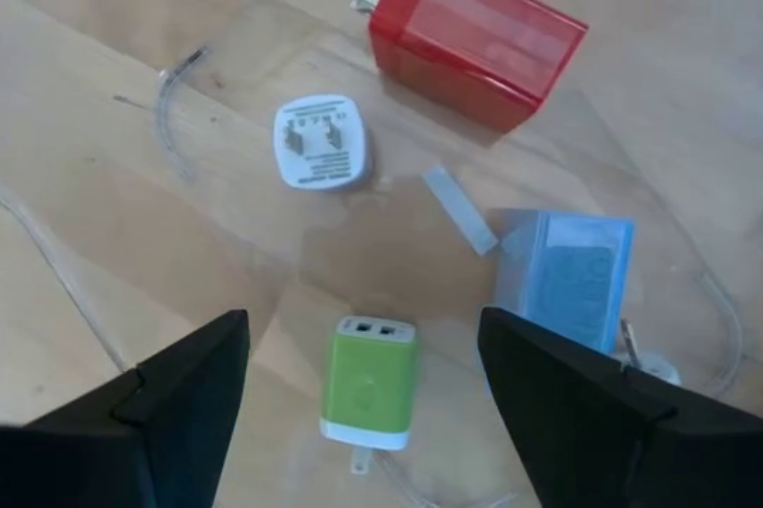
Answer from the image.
> Between the green charger and the red block at (476, 51), which sits farther from the robot's fingertips?
a. the green charger b. the red block
b.
> Which side is the white plug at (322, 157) on compared to the red block at (476, 51) in the image, right or left?
a. right b. left
b.
> If the red block at (476, 51) is your reference, is the white plug up or down in this image?
a. up b. down
b.
